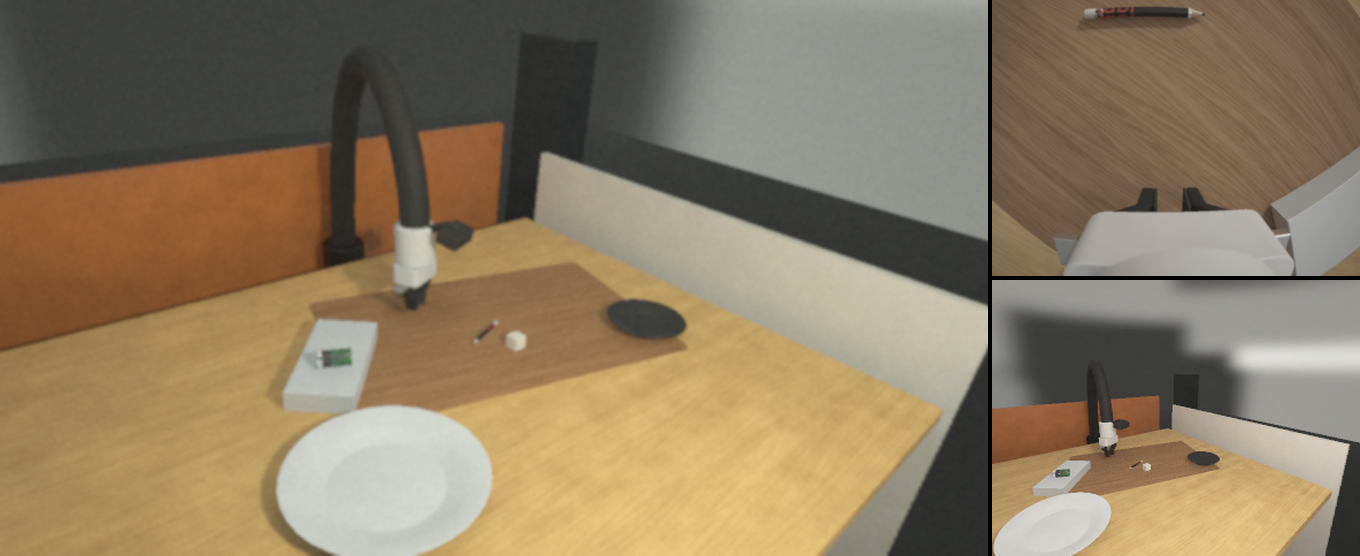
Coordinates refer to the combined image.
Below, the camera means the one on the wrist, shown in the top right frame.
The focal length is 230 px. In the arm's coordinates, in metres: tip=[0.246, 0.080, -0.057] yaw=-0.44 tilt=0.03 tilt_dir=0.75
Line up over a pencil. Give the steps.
Pencil: at (1140, 12)
Spot straight below the gripper: (1168, 187)
Gap right in the image: about -0.018 m
Gap up in the image: about 0.131 m
Image right, in the arm's axes = (cos(yaw), sin(yaw)) = (cos(-0.44), sin(-0.44)) = (0.905, -0.426)
Image up, in the arm's axes = (-sin(yaw), cos(yaw)) = (0.426, 0.905)
Move = gap right * image right + gap up * image up = -0.018 * (0.905, -0.426) + 0.131 * (0.426, 0.905) = (0.040, 0.126) m
New position = tip + move = (0.246, 0.080) + (0.040, 0.126) = (0.286, 0.206) m
Length of the move = sqrt(0.040^2 + 0.126^2) = 0.132 m
Lined up before moving (within 0.02 m)? 0.132 >= 0.02, so no
